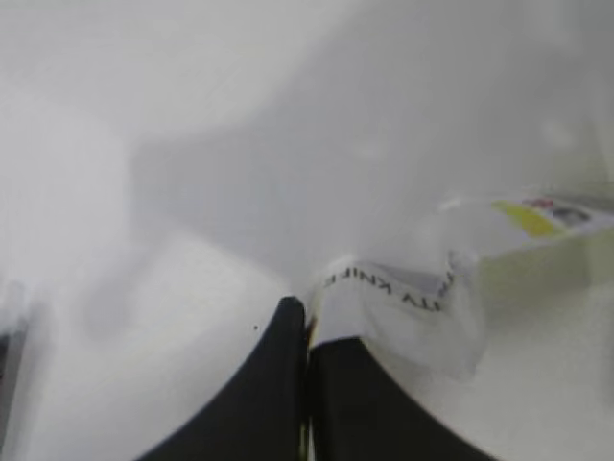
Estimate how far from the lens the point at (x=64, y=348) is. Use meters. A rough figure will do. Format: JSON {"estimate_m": 0.14}
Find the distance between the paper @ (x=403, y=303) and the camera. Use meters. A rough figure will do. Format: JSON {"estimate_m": 0.12}
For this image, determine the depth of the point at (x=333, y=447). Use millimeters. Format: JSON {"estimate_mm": 62}
